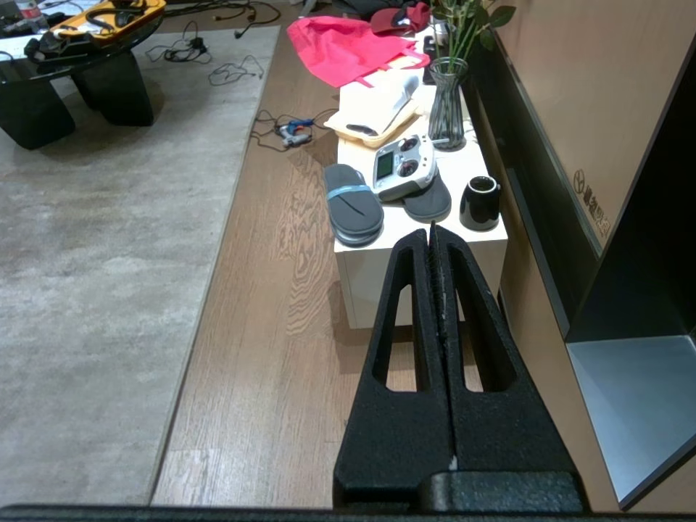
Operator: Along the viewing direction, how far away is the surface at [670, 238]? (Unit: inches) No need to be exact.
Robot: That's 26 in.
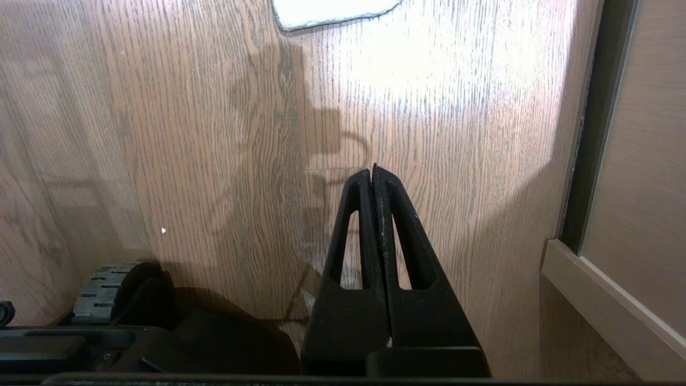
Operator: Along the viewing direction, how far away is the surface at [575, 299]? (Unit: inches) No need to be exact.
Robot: That's 18 in.
